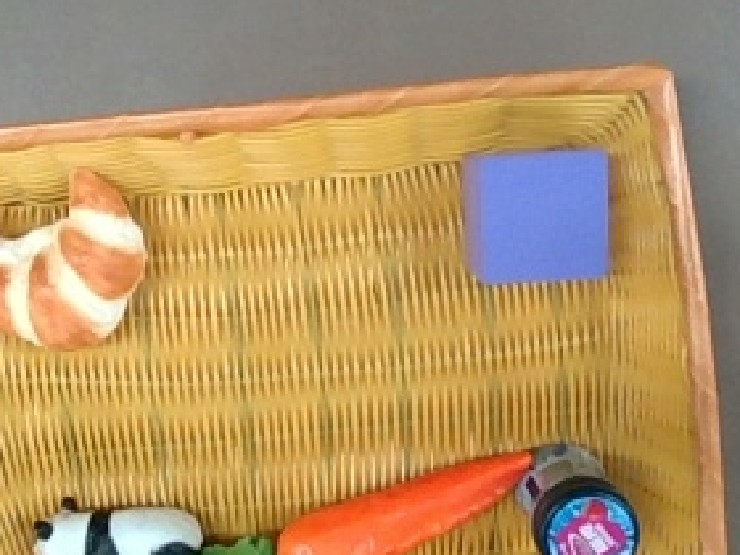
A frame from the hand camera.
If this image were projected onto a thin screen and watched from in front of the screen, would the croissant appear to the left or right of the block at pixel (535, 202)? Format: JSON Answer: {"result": "left"}
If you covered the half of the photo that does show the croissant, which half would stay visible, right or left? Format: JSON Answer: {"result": "right"}
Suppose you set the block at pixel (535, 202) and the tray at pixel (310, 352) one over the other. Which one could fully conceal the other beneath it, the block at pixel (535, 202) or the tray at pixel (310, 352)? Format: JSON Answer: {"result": "the tray"}
